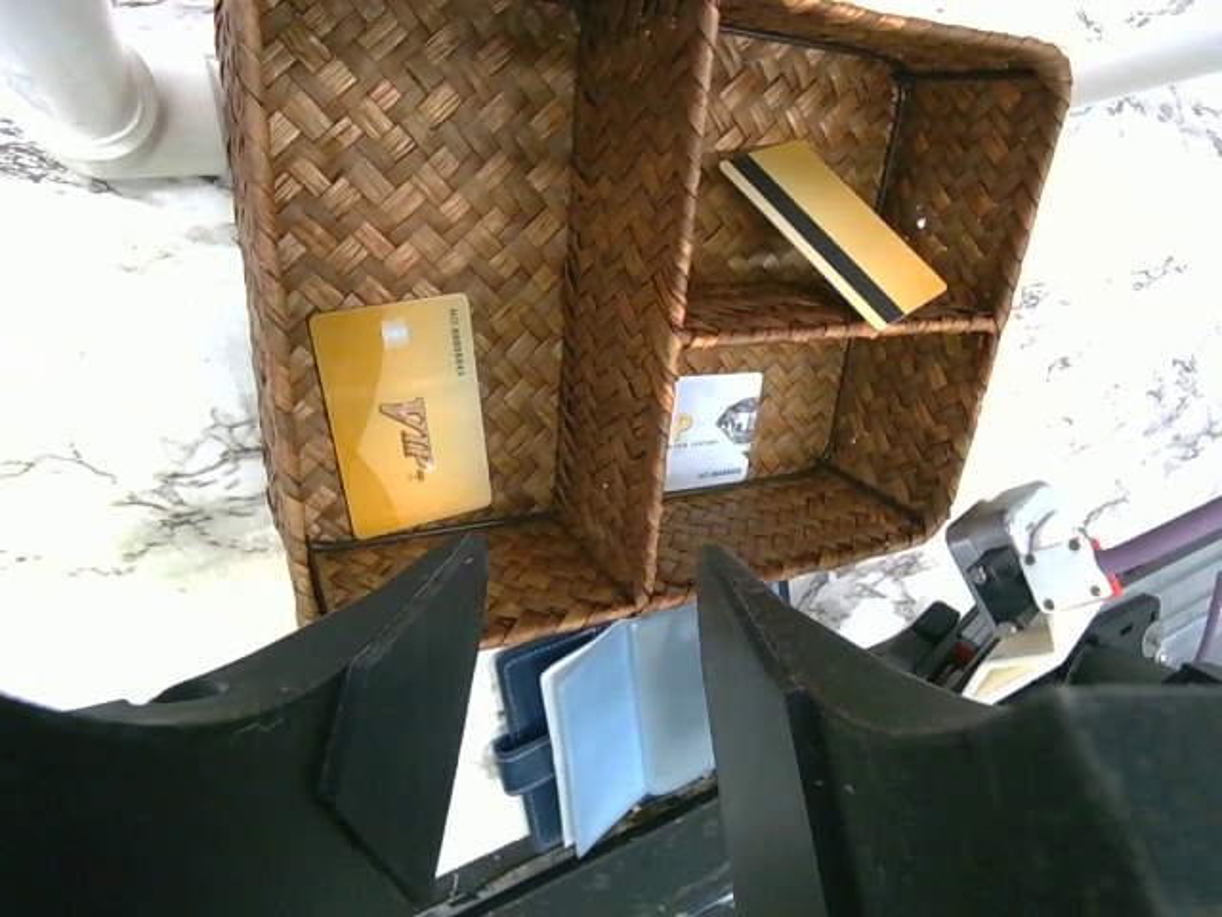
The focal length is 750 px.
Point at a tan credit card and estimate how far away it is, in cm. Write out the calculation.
Position in the image: (396, 363)
Edges: (333, 427), (480, 406)
Size in the image = √((480 − 333)² + (427 − 406)²) = 148 px
True size ≈ 5.2 cm
Distance from the camera = focal length × true size ÷ size in the image = 750 × 5.2 ÷ 148 = 26.4 cm
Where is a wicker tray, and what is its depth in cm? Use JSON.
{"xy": [510, 153], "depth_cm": 24.7}
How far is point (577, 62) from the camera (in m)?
0.24
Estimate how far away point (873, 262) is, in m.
0.27
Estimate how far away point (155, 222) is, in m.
0.23
